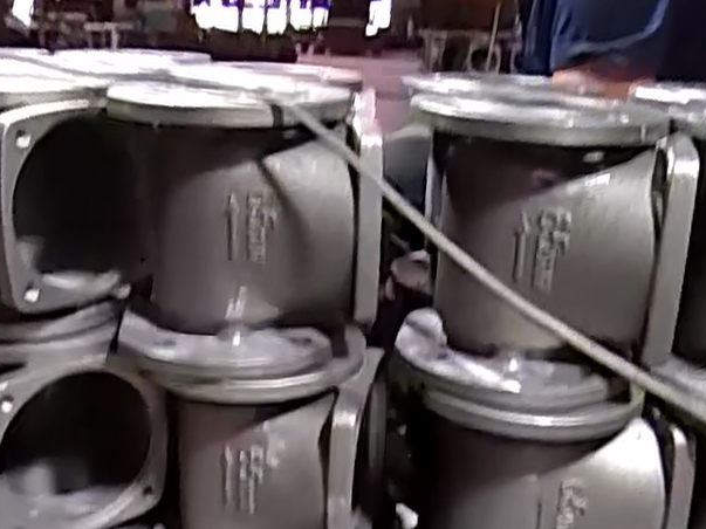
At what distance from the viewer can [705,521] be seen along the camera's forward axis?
0.668 m

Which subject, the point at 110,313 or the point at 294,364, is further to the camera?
the point at 110,313

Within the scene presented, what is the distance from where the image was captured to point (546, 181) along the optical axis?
60.3 cm

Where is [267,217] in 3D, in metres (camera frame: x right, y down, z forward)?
(-0.059, -0.033, 0.632)

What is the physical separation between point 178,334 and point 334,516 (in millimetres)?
178

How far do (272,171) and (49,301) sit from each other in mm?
214

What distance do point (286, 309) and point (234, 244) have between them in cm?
6.9

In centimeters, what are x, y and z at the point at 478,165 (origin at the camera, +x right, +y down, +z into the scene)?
(8.9, -7.0, 65.4)

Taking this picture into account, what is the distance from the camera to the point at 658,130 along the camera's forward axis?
0.599 metres

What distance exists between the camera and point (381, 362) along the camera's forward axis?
0.754m

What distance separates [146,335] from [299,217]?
0.516 ft

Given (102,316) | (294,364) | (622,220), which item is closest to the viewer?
(622,220)

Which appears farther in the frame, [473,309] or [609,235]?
[473,309]

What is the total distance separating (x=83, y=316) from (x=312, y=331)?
18.7 cm

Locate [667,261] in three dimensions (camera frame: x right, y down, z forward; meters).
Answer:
(0.204, -0.002, 0.598)

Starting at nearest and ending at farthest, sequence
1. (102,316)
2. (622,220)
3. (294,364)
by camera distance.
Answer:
(622,220) → (294,364) → (102,316)

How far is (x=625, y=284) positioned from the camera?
0.614 metres

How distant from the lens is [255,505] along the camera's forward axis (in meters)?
0.681

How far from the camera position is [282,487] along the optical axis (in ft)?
2.218

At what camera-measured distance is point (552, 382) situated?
2.088 feet

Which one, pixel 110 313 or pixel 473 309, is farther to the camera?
pixel 110 313

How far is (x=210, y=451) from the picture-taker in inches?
27.81

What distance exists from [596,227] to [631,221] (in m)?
0.022
